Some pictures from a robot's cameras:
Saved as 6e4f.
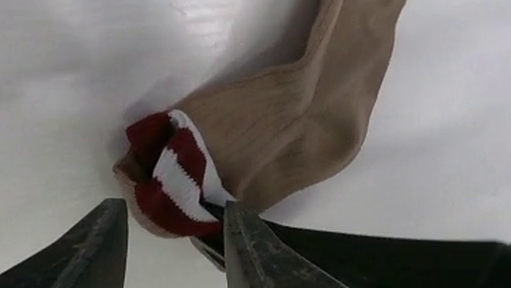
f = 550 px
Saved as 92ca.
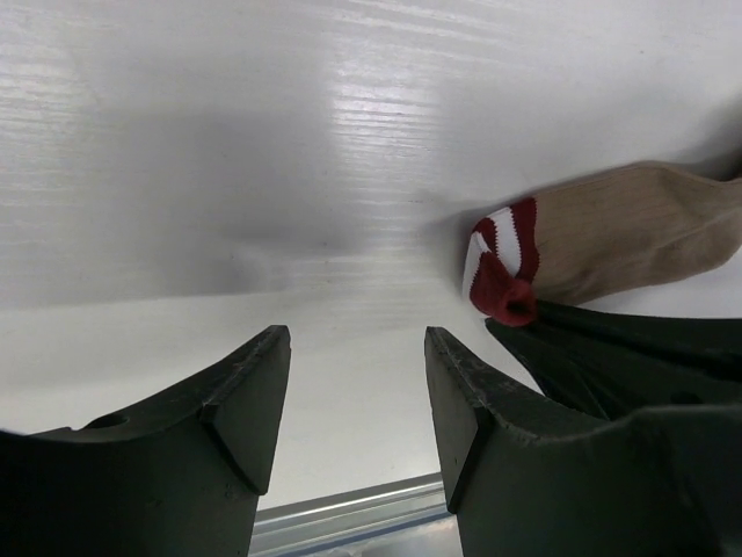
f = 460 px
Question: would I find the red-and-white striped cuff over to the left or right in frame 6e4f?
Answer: left

